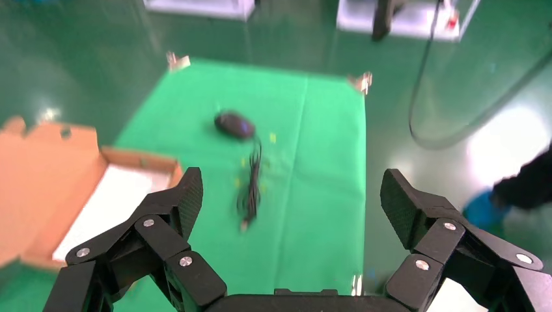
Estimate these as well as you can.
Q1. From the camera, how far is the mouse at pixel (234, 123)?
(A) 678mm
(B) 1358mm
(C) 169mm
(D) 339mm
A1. (A)

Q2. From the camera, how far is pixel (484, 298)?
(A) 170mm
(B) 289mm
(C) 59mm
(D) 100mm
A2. (D)

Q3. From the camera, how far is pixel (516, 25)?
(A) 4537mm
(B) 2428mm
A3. (B)

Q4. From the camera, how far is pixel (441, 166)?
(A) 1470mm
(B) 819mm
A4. (A)

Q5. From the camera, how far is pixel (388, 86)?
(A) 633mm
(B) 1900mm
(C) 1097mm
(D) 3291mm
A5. (B)

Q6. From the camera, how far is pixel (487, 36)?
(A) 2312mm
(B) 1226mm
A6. (A)

